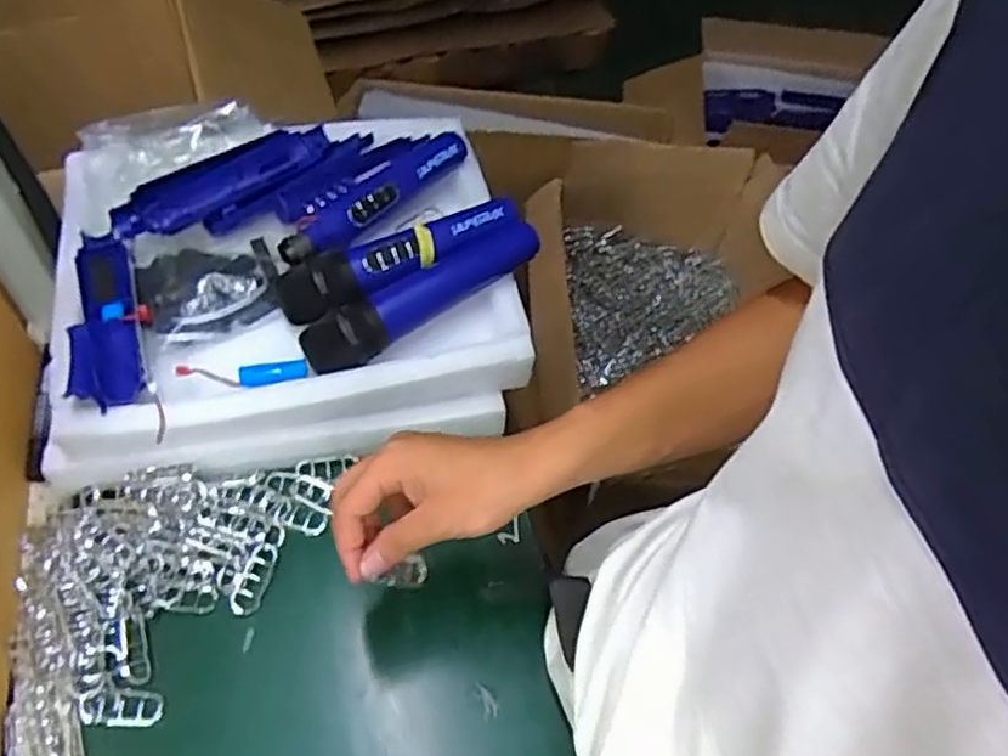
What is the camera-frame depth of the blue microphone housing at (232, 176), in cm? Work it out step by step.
Edge pixels: (112, 229), (327, 138)
Actual span across the view ~ 19.6 cm
Span in pixels = sqrt((327 - 112)**2 + (229 - 138)**2) = 233 px
Focal length ~ 750 px
Depth = focal length * actual span / span in pixels = 750 * 19.6 / 233 = 63.1 cm
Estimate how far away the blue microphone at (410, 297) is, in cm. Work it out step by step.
Edge pixels: (305, 360), (539, 241)
Actual span across the view ~ 20.2 cm
Span in pixels = sqrt((539 - 305)**2 + (360 - 241)**2) = 263 px
Depth = focal length * actual span / span in pixels = 750 * 20.2 / 263 = 57.6 cm
